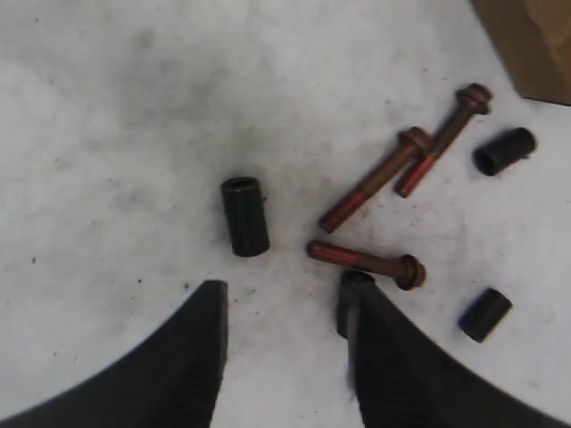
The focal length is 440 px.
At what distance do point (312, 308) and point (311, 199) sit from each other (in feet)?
0.207

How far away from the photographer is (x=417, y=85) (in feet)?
0.771

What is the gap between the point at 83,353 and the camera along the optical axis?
193 millimetres

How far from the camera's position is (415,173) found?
0.788ft

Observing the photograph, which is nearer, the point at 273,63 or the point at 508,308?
the point at 273,63

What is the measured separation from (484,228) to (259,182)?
0.168m

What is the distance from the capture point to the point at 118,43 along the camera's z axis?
16.9 cm

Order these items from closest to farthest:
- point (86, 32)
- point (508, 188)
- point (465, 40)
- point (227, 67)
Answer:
1. point (86, 32)
2. point (227, 67)
3. point (465, 40)
4. point (508, 188)

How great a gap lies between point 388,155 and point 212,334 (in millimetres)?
161

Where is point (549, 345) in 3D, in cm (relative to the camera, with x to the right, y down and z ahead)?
(21.1, 12.1, 35.7)

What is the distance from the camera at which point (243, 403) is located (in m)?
0.239

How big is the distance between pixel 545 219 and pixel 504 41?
138 millimetres

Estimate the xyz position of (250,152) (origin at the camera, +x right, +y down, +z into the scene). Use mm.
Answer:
(-17, -19, 203)

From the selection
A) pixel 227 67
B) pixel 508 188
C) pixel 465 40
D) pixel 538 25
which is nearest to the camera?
pixel 227 67

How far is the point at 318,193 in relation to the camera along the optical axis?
22.4 cm

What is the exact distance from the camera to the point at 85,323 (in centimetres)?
18.9

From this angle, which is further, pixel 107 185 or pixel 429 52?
pixel 429 52

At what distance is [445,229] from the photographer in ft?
0.889

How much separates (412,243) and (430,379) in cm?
19.6

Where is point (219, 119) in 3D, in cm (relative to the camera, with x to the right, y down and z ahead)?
(-2.9, -3.3, 19.3)

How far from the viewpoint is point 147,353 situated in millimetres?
78

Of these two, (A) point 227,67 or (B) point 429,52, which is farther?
(B) point 429,52

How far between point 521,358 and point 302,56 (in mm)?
295
